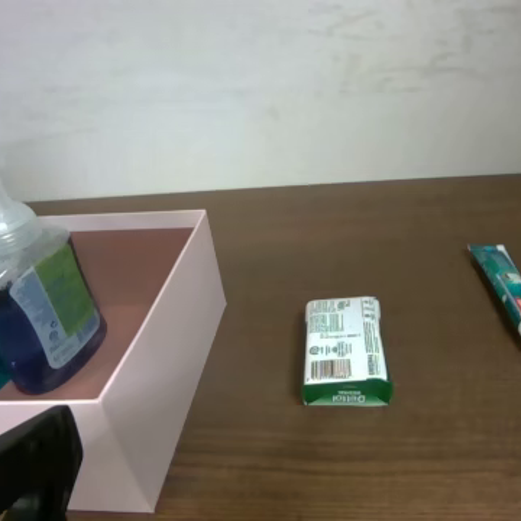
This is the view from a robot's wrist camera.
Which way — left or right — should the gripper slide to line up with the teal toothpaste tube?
right
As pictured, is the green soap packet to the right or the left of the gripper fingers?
right
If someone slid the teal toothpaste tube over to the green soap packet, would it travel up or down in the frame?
down
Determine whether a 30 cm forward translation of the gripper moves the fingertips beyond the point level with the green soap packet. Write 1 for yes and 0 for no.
1
